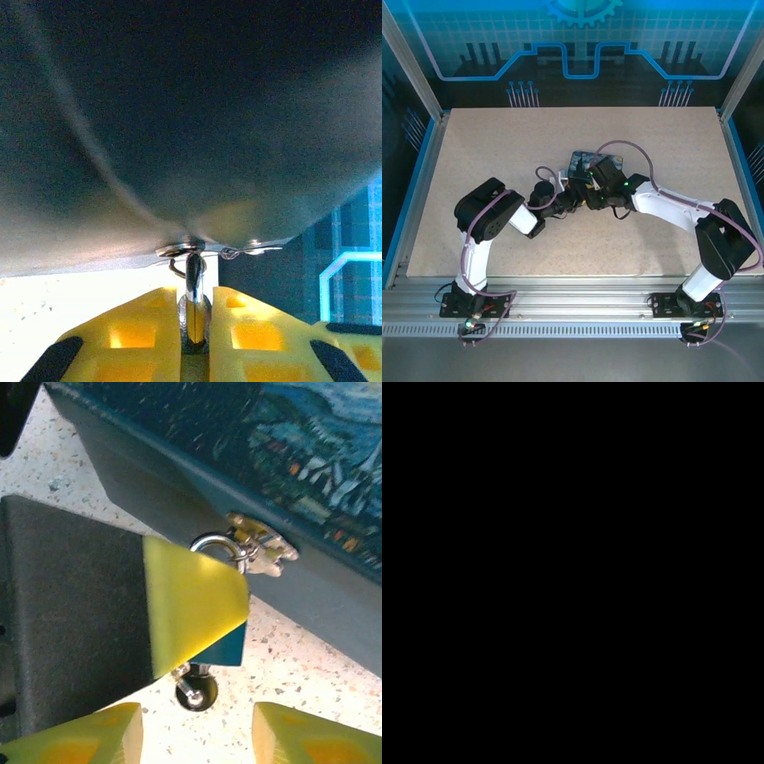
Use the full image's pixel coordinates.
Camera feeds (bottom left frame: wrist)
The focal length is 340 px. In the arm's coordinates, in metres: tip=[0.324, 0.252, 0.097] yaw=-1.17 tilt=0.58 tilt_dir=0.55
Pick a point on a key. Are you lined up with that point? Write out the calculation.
Key: pixel (198, 693)
Going straight down, the gripper lands at: (201, 705)
Error right in the picture: about -0.001 m
Error up in the picture: about 0.004 m
Picture right, in the arm's axes = (cos(yaw), sin(yaw)) = (cos(-1.17), sin(-1.17)) = (0.390, -0.921)
Picture up, in the arm's axes = (-sin(yaw), cos(yaw)) = (0.921, 0.390)
Move = error right * picture right + error up * picture up = -0.001 * (0.390, -0.921) + 0.004 * (0.921, 0.390) = (0.003, 0.002) m
Target = tip + move = (0.324, 0.252) + (0.003, 0.002) = (0.327, 0.254) m
Length of the move = sqrt(0.003^2 + 0.002^2) = 0.004 m
Lined up (within 0.02 m)? 0.004 < 0.02, so yes
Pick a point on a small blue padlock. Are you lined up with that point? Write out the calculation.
Small blue padlock: pixel (227, 644)
Going straight down, the gripper lands at: (201, 705)
Error right in the picture: about 0.010 m
Error up in the picture: about 0.020 m
Picture right, in the arm's axes = (cos(yaw), sin(yaw)) = (cos(-1.17), sin(-1.17)) = (0.390, -0.921)
Picture up, in the arm's axes = (-sin(yaw), cos(yaw)) = (0.921, 0.390)
Move = error right * picture right + error up * picture up = 0.010 * (0.390, -0.921) + 0.020 * (0.921, 0.390) = (0.022, -0.001) m
Target = tip + move = (0.324, 0.252) + (0.022, -0.001) = (0.346, 0.251) m
Length of the move = sqrt(0.022^2 + (-0.001)^2) = 0.022 m
Lined up (within 0.02 m)? 0.022 >= 0.02, so no
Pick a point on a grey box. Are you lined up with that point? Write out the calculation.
Grey box: pixel (328, 460)
Going straight down, the gripper lands at: (201, 705)
Error right in the picture: about 0.038 m
Error up in the picture: about 0.069 m
Picture right, in the arm's axes = (cos(yaw), sin(yaw)) = (cos(-1.17), sin(-1.17)) = (0.390, -0.921)
Picture up, in the arm's axes = (-sin(yaw), cos(yaw)) = (0.921, 0.390)
Move = error right * picture right + error up * picture up = 0.038 * (0.390, -0.921) + 0.069 * (0.921, 0.390) = (0.078, -0.008) m
Target = tip + move = (0.324, 0.252) + (0.078, -0.008) = (0.402, 0.244) m
Length of the move = sqrt(0.078^2 + (-0.008)^2) = 0.078 m
Lined up (within 0.02 m)? 0.078 >= 0.02, so no
